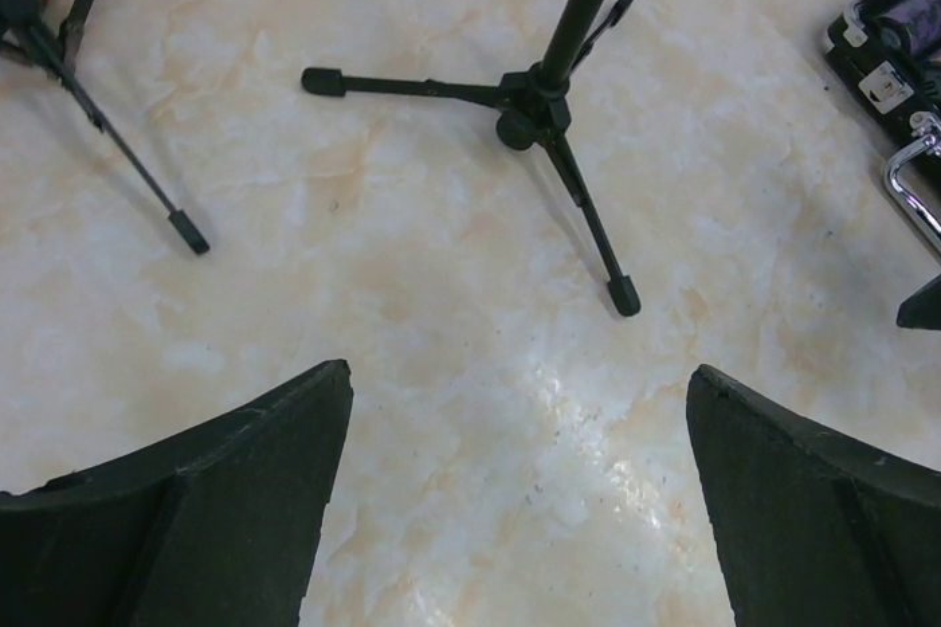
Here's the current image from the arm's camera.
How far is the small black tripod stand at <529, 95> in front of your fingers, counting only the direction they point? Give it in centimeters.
19.1
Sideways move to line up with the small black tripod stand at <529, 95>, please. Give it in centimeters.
0.8 right
